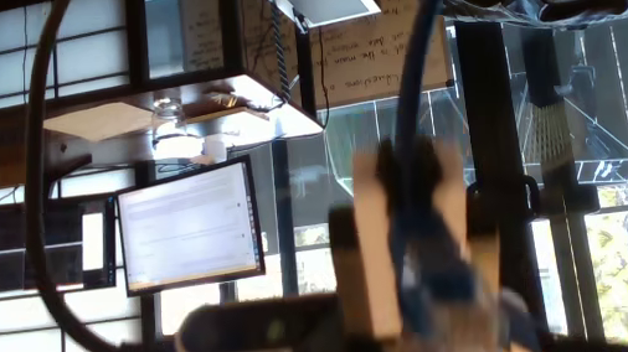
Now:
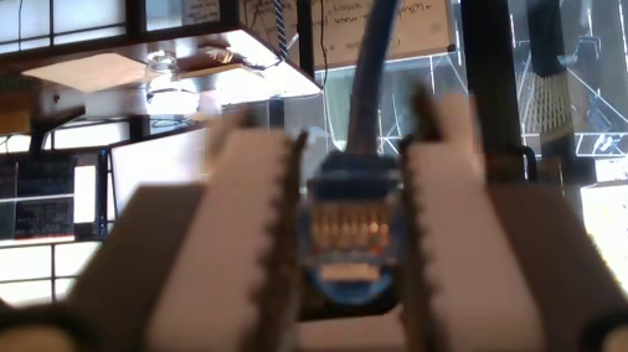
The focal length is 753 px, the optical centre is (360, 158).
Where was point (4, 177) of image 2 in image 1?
[12, 228]
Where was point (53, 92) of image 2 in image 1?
[60, 142]
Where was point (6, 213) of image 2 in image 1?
[15, 264]
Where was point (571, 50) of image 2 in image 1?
[566, 80]
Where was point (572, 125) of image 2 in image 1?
[572, 153]
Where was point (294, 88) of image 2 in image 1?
[296, 128]
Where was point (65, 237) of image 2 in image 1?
[74, 285]
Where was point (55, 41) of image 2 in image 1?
[59, 92]
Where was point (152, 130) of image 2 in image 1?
[157, 175]
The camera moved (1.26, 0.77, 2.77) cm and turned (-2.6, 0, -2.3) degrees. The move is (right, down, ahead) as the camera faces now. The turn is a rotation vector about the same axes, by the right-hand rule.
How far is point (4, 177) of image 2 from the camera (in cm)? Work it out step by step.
Same point in image 1: (12, 228)
Lens distortion: small
With the camera's turn undone = (12, 228) rotated by (2.6, 0, 2.3) degrees = (11, 180)
Parallax in x = 11 − 4 = 7 px, too small to triangulate
Estimated depth ≈ 232.0 cm
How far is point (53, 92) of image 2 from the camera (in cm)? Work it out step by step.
Same point in image 1: (60, 142)
Lens distortion: small
With the camera's turn undone = (60, 142) rotated by (2.6, 0, 2.3) degrees = (61, 96)
Parallax in x = 61 − 53 = 8 px, too small to triangulate
Estimated depth ≈ 204.9 cm
